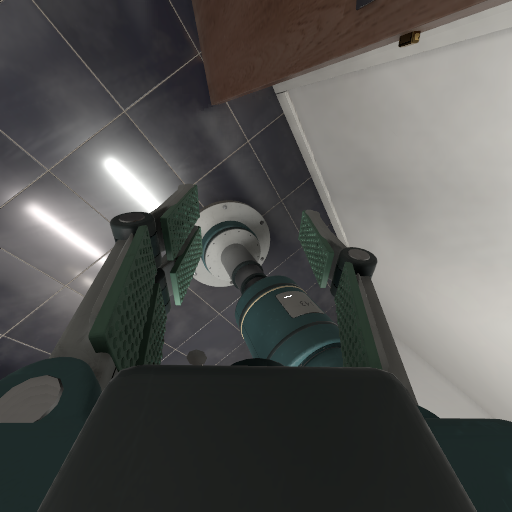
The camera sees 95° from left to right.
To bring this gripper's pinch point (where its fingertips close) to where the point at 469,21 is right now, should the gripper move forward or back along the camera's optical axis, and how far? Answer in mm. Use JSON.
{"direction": "forward", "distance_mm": 278}

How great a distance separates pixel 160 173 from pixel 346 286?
1.220 metres

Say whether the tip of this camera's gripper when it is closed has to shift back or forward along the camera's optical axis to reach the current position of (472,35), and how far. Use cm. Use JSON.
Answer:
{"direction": "forward", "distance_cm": 28.7}

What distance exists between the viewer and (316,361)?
0.595 m

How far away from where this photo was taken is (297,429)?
2.0cm

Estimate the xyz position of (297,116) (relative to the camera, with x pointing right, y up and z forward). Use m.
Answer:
(0.209, 0.701, 1.169)

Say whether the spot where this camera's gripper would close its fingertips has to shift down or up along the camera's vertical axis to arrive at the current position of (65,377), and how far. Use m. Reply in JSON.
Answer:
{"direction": "down", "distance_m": 0.040}

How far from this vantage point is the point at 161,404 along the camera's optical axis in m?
0.021

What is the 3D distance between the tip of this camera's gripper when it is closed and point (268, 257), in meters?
1.449

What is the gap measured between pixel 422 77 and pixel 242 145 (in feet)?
2.668

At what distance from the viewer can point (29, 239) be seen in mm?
1053

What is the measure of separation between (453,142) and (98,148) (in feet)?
4.219

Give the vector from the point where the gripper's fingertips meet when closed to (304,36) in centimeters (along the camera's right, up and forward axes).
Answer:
(9.1, 37.9, 24.3)

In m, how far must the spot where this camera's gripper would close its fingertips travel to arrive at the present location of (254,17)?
0.658

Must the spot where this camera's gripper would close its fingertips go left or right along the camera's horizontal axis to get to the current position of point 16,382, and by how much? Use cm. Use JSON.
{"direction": "left", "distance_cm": 4.1}

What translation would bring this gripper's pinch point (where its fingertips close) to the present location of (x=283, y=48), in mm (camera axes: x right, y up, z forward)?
(61, 414, 307)

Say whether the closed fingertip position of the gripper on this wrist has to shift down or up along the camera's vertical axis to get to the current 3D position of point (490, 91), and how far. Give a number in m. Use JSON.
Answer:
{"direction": "up", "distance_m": 0.342}

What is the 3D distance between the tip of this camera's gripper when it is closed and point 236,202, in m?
1.172

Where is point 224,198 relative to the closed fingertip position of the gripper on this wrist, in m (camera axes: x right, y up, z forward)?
(-0.174, 0.309, 1.139)

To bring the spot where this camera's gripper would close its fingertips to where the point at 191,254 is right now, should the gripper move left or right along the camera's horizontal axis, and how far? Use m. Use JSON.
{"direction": "left", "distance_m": 0.043}
